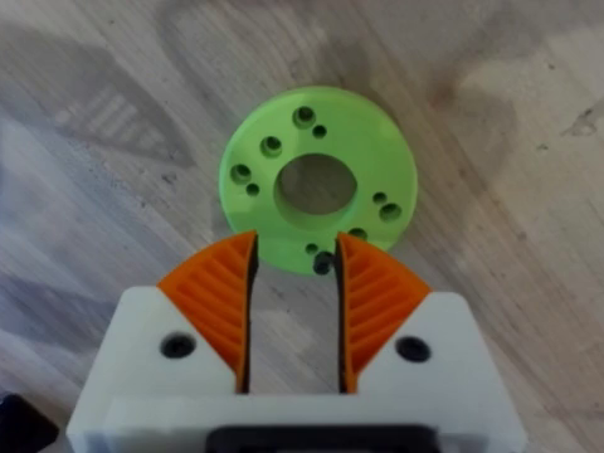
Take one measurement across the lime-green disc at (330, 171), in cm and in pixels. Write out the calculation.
True size ≈ 8.6 cm
Edges: (223, 206), (408, 147)
Size in the image = √((408 − 223)² + (206 − 147)²) = 194 px
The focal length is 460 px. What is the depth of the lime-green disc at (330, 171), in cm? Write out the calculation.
Distance = focal length × true size ÷ size in the image = 460 × 8.6 ÷ 194 = 20.4 cm
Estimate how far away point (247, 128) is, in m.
0.201
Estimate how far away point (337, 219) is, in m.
0.216
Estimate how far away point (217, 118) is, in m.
0.212
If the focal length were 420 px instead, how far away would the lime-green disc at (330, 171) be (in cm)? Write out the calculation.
Distance = focal length × true size ÷ size in the image = 420 × 8.6 ÷ 194 = 18.6 cm
